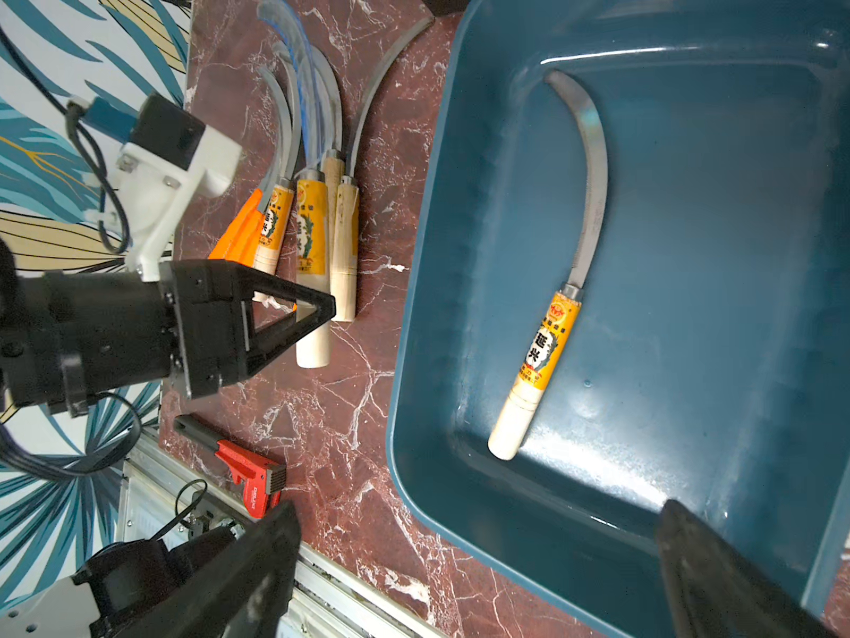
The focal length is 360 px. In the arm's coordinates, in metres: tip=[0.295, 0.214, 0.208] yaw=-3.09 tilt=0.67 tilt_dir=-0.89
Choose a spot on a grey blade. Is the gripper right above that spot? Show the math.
Grey blade: pixel (567, 87)
Where the gripper would land: (585, 402)
Offset right in the picture ≈ -0.008 m
Offset up in the picture ≈ 0.220 m
Picture right, in the arm's axes = (cos(yaw), sin(yaw)) = (cos(-3.09), sin(-3.09)) = (-0.999, -0.052)
Picture up, in the arm's axes = (-sin(yaw), cos(yaw)) = (0.052, -0.999)
Move = offset right × picture right + offset up × picture up = -0.008 × (-0.999, -0.052) + 0.220 × (0.052, -0.999) = (0.019, -0.219) m
New position = tip + move = (0.295, 0.214) + (0.019, -0.219) = (0.314, -0.005) m
Length of the move = √(0.019² + (-0.219)²) = 0.220 m
Lined up (within 0.02 m)? 0.220 ≥ 0.02, so no
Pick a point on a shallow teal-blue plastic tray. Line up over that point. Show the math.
Shallow teal-blue plastic tray: pixel (787, 118)
Where the gripper would land: (585, 402)
Offset right in the picture ≈ 0.122 m
Offset up in the picture ≈ 0.170 m
Picture right, in the arm's axes = (cos(yaw), sin(yaw)) = (cos(-3.09), sin(-3.09)) = (-0.999, -0.052)
Picture up, in the arm's axes = (-sin(yaw), cos(yaw)) = (0.052, -0.999)
Move = offset right × picture right + offset up × picture up = 0.122 × (-0.999, -0.052) + 0.170 × (0.052, -0.999) = (-0.113, -0.176) m
New position = tip + move = (0.295, 0.214) + (-0.113, -0.176) = (0.182, 0.038) m
Length of the move = √((-0.113)² + (-0.176)²) = 0.209 m
Lined up already (within 0.02 m)? 0.209 ≥ 0.02, so no
